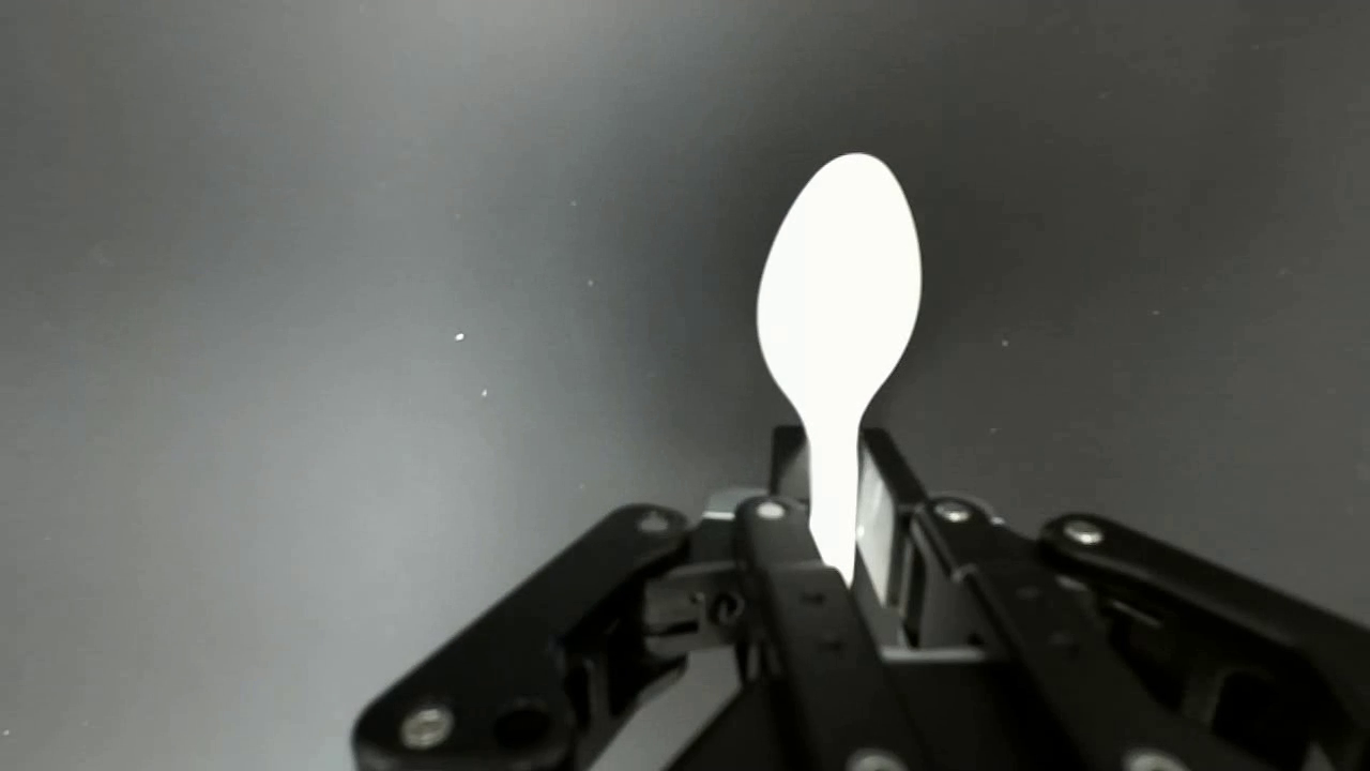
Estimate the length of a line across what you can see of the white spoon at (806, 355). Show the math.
True size ≈ 2.9 cm
Edges: (760, 344), (889, 376)
Apparent size = √((889 - 760)² + (376 - 344)²) = 133 px
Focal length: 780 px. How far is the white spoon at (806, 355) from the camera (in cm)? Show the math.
Distance from the camera = focal length × true size / apparent size = 780 × 2.9 / 133 = 17.0 cm
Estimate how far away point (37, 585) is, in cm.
20.9
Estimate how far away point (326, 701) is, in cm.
22.5
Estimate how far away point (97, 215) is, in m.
0.180
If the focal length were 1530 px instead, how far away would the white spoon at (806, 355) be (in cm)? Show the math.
Distance from the camera = focal length × true size / apparent size = 1530 × 2.9 / 133 = 33.4 cm
